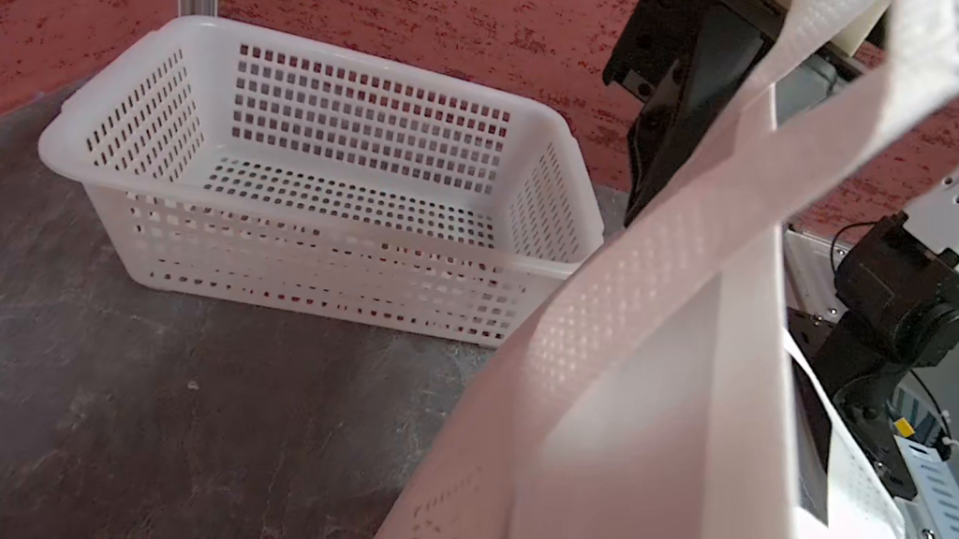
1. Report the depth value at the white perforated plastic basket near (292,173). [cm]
Roughly 58.3 centimeters from the viewpoint.
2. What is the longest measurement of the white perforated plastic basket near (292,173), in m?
About 0.348 meters.
